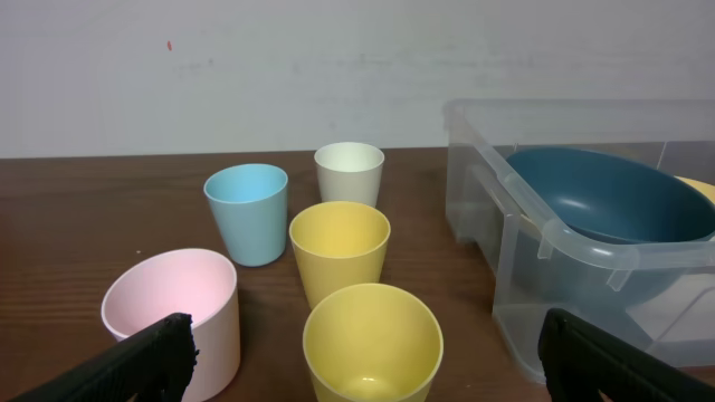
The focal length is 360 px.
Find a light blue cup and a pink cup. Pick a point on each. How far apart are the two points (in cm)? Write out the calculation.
Light blue cup: at (247, 189), depth ~ 36.5 cm
Pink cup: at (182, 280), depth ~ 25.9 cm
Difference across the image ~ 7.1 cm
Depth difference = 36.5 - 25.9 = 10.6 cm
Distance = sqrt(difference across the image**2 + depth difference**2) = sqrt(7.1**2 + 10.6**2) = 12.8 cm
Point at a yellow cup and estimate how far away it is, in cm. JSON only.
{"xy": [373, 344], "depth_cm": 24.1}
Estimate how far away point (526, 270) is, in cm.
24.2
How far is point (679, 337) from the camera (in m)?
0.235
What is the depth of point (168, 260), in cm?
25.0
